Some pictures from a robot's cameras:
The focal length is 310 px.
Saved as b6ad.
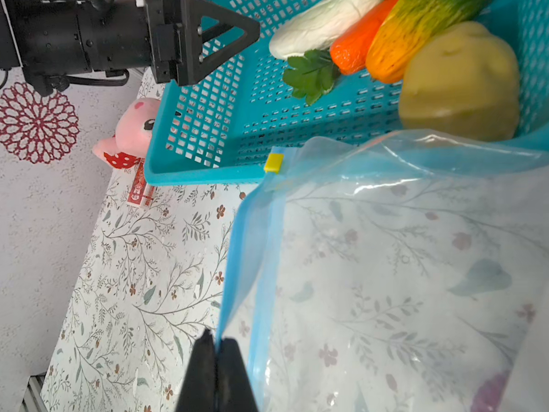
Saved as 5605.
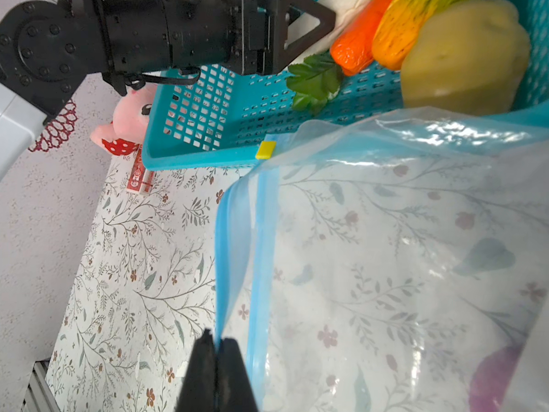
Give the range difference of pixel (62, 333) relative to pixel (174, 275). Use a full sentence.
How much farther pixel (62, 333) is than pixel (174, 275) from the camera: 162 millimetres.
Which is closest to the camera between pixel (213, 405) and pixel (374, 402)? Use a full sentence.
Between pixel (213, 405) and pixel (374, 402), the one more in the foreground is pixel (213, 405).
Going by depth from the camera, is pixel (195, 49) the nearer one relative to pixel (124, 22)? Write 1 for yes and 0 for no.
0
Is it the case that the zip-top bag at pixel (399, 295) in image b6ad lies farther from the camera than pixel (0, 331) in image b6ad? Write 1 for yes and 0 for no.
0
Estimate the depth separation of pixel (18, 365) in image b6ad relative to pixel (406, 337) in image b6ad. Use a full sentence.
The range offset of pixel (18, 365) in image b6ad beyond pixel (406, 337) in image b6ad is 341 millimetres.
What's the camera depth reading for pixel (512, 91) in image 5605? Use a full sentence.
In camera coordinates, pixel (512, 91) in image 5605 has a depth of 215 millimetres.
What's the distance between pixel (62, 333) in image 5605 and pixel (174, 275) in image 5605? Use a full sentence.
The actual distance between pixel (62, 333) in image 5605 and pixel (174, 275) in image 5605 is close to 366 millimetres.
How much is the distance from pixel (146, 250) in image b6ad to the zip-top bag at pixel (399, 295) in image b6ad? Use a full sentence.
The Euclidean distance from pixel (146, 250) in image b6ad to the zip-top bag at pixel (399, 295) in image b6ad measures 372 millimetres.
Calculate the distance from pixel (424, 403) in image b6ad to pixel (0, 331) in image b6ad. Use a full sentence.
Measured point to point, pixel (424, 403) in image b6ad and pixel (0, 331) in image b6ad are 745 millimetres apart.
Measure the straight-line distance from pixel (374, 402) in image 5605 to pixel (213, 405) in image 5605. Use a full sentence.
Pixel (374, 402) in image 5605 and pixel (213, 405) in image 5605 sit about 216 millimetres from each other.
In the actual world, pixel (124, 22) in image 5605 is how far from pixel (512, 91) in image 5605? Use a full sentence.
Between pixel (124, 22) in image 5605 and pixel (512, 91) in image 5605, the distance is 261 millimetres.
